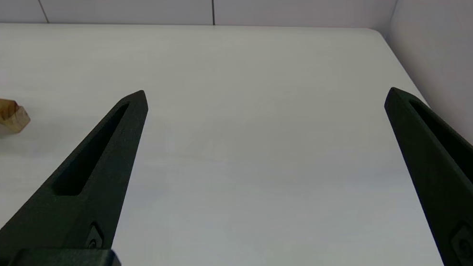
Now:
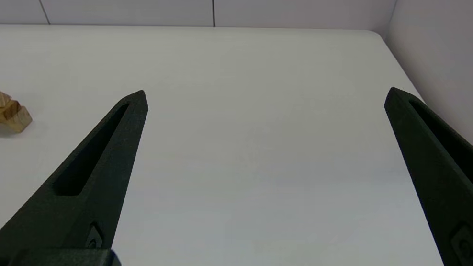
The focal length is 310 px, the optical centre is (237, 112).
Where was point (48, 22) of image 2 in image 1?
[47, 20]
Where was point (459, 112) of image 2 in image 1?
[460, 112]
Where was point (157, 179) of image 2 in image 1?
[156, 179]
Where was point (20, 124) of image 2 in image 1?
[18, 124]
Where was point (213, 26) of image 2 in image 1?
[212, 24]
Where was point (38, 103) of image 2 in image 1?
[36, 103]
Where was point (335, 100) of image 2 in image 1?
[335, 100]
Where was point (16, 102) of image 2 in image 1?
[13, 102]
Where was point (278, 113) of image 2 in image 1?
[278, 112]
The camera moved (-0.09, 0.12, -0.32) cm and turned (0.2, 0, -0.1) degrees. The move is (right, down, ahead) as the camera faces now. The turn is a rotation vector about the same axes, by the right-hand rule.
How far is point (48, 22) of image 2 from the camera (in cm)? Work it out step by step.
Match in image 1: (47, 20)
Lens distortion: small
With the camera's turn undone = (47, 20) rotated by (-0.2, 0, 0.1) degrees = (47, 21)
Shift in x = 47 - 48 = -1 px, too small to triangulate
Estimated depth ≈ 66.9 cm
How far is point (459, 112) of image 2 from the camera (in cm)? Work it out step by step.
Match in image 1: (460, 112)
Lens distortion: small
With the camera's turn undone = (460, 112) rotated by (-0.2, 0, 0.1) degrees = (460, 113)
Shift in x = 460 - 459 = 1 px, too small to triangulate
Estimated depth ≈ 44.0 cm
